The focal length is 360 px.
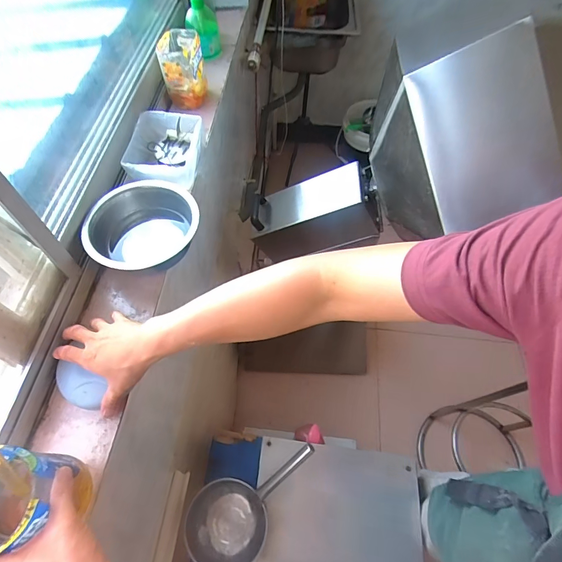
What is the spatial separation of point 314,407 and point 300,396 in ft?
0.235

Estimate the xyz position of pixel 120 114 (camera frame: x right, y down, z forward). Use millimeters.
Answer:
(-318, -328, 701)

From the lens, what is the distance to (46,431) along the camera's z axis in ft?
1.589

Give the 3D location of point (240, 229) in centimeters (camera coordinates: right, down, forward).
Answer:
(-14.1, -17.8, 124.4)

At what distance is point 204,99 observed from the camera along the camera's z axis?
840mm

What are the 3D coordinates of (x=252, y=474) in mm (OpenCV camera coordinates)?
(-66, 449, 828)

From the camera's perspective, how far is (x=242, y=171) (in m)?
1.278

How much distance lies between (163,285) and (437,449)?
1.216 metres

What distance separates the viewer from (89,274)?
1.931 ft

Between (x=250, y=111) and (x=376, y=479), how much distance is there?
1143 mm

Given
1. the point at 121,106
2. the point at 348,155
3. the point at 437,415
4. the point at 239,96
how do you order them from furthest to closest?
the point at 348,155 > the point at 437,415 > the point at 239,96 > the point at 121,106

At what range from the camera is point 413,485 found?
2.817ft

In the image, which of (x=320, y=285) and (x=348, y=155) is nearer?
(x=320, y=285)

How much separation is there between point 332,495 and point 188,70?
1041 millimetres

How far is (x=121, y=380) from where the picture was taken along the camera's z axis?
1.477 ft

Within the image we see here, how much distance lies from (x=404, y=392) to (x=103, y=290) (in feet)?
3.834

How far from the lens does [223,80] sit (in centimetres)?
93.3

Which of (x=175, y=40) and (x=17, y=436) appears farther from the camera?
(x=175, y=40)

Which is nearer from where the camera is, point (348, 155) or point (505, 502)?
point (505, 502)

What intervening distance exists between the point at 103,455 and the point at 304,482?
1.908 ft

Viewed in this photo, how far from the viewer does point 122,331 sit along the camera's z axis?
1.541 ft

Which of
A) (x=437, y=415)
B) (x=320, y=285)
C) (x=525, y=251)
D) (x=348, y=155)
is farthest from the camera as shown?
(x=348, y=155)

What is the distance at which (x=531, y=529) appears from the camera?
15.27 inches
